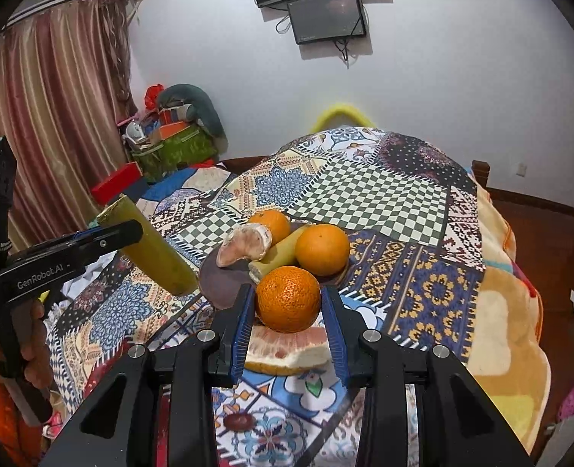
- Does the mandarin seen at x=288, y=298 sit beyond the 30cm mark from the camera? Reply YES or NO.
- NO
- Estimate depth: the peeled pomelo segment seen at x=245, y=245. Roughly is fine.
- 29cm
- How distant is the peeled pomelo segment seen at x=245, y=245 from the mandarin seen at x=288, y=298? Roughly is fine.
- 18cm
